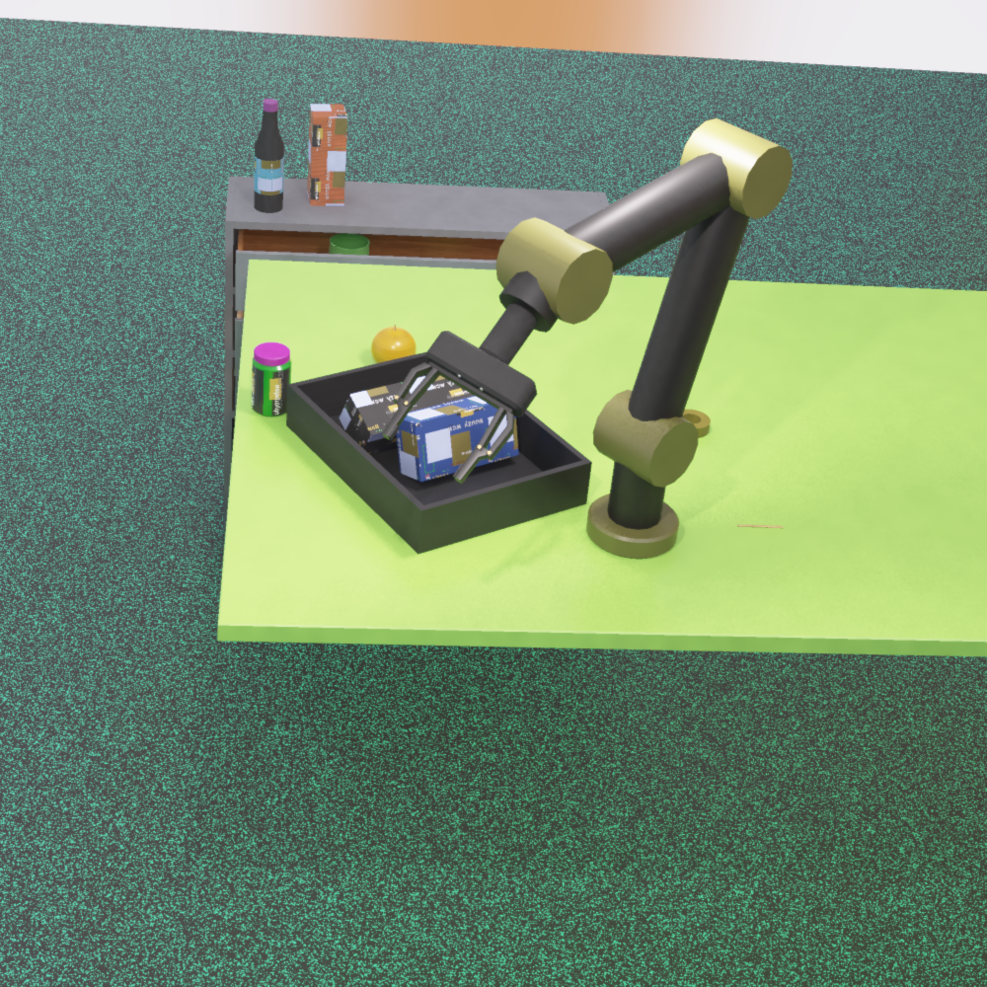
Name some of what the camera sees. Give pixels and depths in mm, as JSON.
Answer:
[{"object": "box", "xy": [447, 437], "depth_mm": 2747}]

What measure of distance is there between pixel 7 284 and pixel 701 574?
9.917 feet

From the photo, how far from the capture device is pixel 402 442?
9.045 ft

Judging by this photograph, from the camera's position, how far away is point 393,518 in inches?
104.36

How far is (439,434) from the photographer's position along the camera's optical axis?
273.7 centimetres

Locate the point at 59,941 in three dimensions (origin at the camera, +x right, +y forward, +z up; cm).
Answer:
(-73.0, 306.7, -75.4)

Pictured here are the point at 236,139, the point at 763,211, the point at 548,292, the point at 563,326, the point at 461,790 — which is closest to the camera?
the point at 548,292

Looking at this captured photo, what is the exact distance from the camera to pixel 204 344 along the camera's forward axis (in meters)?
4.866

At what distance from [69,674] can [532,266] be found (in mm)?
1749

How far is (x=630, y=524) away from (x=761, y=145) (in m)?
0.580

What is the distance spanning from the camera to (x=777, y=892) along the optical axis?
330.7 centimetres

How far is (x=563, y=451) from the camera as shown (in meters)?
2.764

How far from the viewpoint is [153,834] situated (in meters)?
3.299

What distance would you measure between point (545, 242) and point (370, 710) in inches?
61.42

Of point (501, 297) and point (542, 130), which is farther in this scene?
point (542, 130)

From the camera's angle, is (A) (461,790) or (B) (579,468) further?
(A) (461,790)

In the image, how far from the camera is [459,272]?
3.403 metres

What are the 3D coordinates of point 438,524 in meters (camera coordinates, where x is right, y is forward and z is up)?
(-0.078, 2.605, -0.044)
